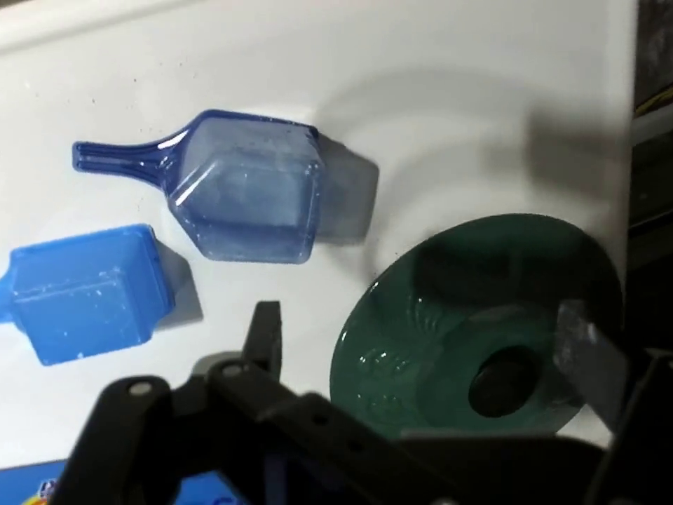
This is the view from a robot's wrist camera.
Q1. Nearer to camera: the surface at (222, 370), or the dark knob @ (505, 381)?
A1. the surface at (222, 370)

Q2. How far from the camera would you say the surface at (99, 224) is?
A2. 29.0 cm

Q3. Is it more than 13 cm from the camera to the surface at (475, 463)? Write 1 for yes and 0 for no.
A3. 0

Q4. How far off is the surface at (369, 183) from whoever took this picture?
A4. 32.1 cm

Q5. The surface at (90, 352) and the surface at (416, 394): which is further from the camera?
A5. the surface at (416, 394)

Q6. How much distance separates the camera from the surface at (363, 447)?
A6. 8.4 cm

